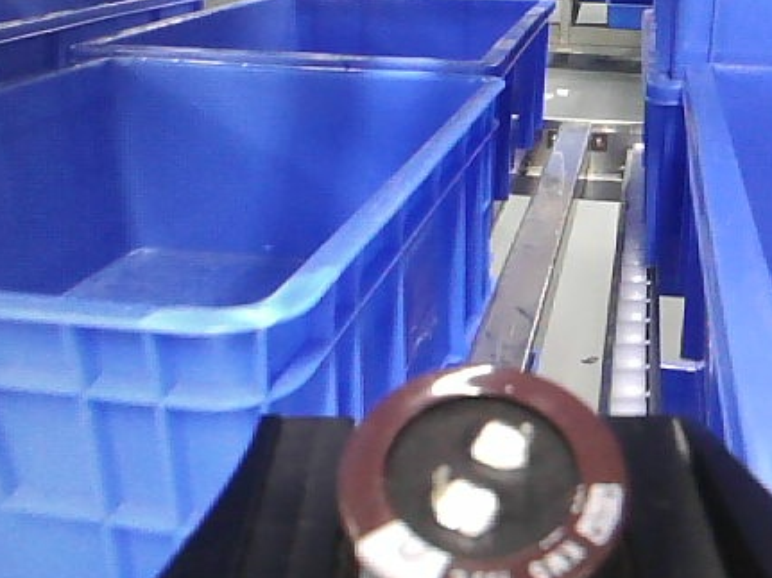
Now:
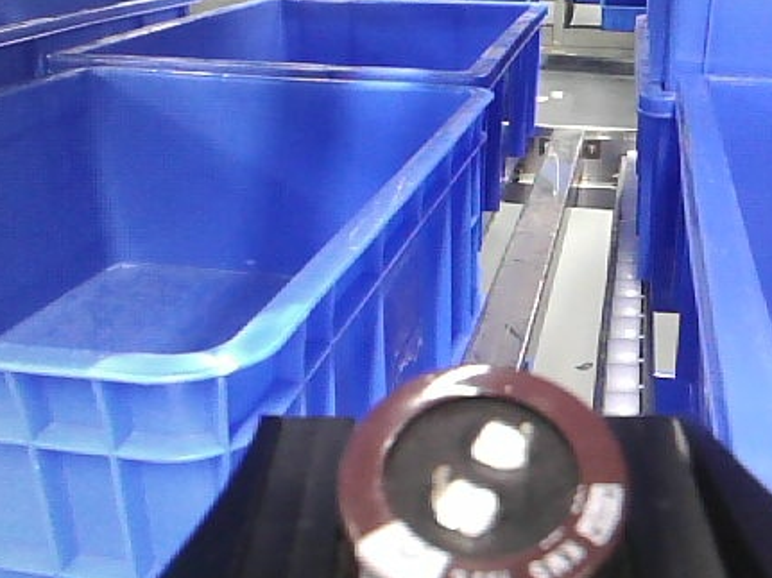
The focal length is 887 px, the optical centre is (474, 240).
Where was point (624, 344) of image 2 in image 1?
[631, 327]
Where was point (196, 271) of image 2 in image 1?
[214, 256]
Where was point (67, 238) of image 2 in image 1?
[90, 223]
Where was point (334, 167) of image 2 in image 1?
[349, 154]
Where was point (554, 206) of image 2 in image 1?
[562, 197]
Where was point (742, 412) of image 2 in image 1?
[745, 361]
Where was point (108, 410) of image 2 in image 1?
[157, 361]
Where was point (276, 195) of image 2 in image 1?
[293, 182]
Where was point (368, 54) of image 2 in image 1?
[380, 46]
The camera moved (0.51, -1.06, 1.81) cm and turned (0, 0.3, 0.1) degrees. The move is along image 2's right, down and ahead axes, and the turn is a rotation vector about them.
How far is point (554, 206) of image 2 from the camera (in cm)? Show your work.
In image 1: (562, 197)
Lens distortion: small
With the camera's turn undone = (562, 197) rotated by (0, -0.3, -0.1) degrees = (557, 197)
Parallax in y = 197 - 206 = -9 px, too small to triangulate
Depth by eye ≈ 81.2 cm
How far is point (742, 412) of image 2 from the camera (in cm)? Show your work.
In image 1: (745, 361)
Lens distortion: small
With the camera's turn undone = (745, 361) rotated by (0, -0.3, -0.1) degrees = (740, 360)
Parallax in y = 360 - 412 = -52 px
Pixels from centre = 360 - 240 = 120 px
Depth = (focal length * move down - pixels from centre * move ahead) / parallax = (887 * (-1.06) - 120 * 1.81) / (-52) = (-940.22 - 217.2) / (-52) = -1157.42 / (-52) = 22.3 cm
